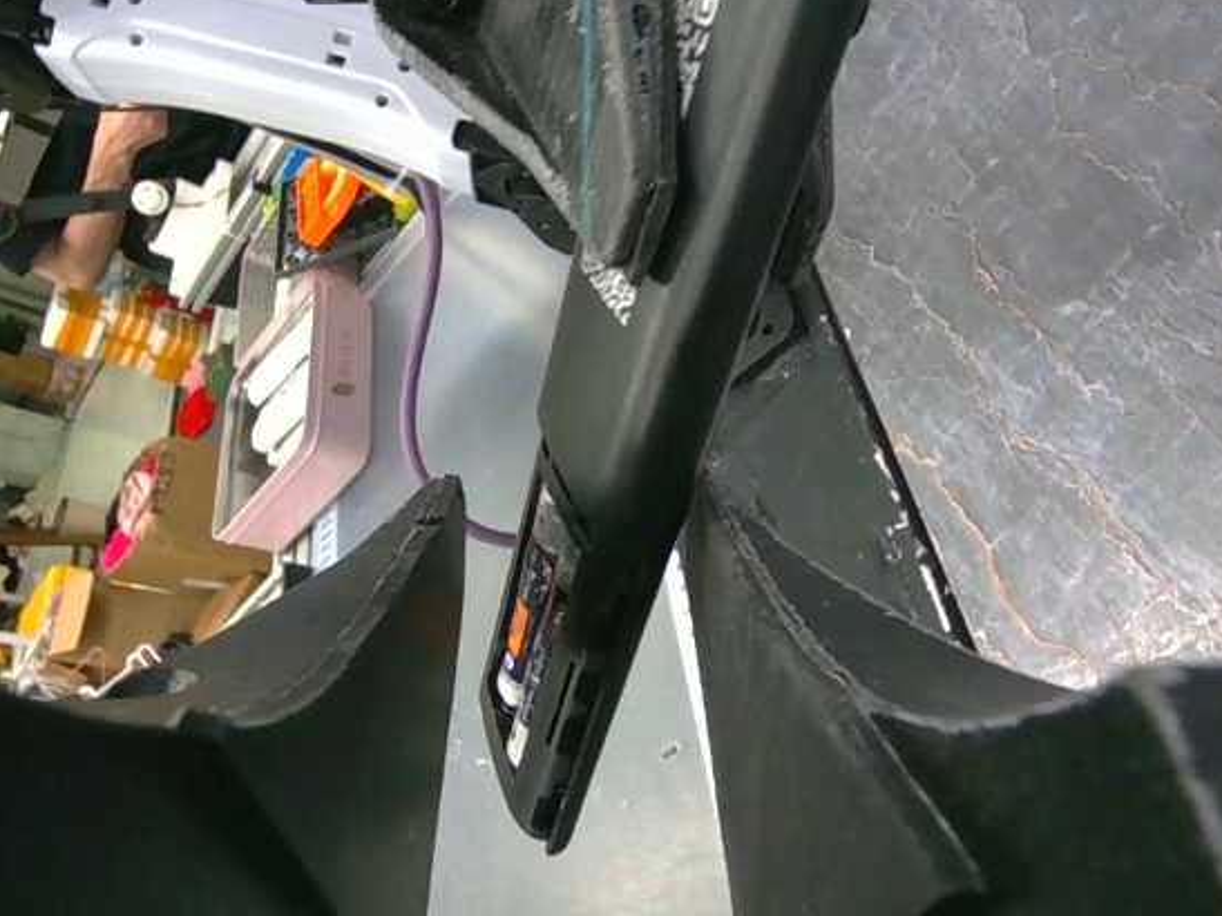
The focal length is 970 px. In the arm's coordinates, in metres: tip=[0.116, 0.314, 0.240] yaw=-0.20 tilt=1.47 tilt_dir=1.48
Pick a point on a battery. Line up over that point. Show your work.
Battery: pixel (530, 611)
Where the gripper would land: (573, 493)
Error right in the picture ≈ -0.012 m
Error up in the picture ≈ -0.016 m
Picture right, in the arm's axes = (cos(yaw), sin(yaw)) = (cos(-0.20), sin(-0.20)) = (0.980, -0.199)
Picture up, in the arm's axes = (-sin(yaw), cos(yaw)) = (0.199, 0.980)
Move = error right × picture right + error up × picture up = -0.012 × (0.980, -0.199) + (-0.016) × (0.199, 0.980) = (-0.015, -0.013) m
Goal = tip + move = (0.116, 0.314) + (-0.015, -0.013) = (0.101, 0.301) m
Distance to move = √((-0.015)² + (-0.013)²) = 0.01985 m
Lined up already (within 0.02 m)? 0.01985 < 0.02, so yes
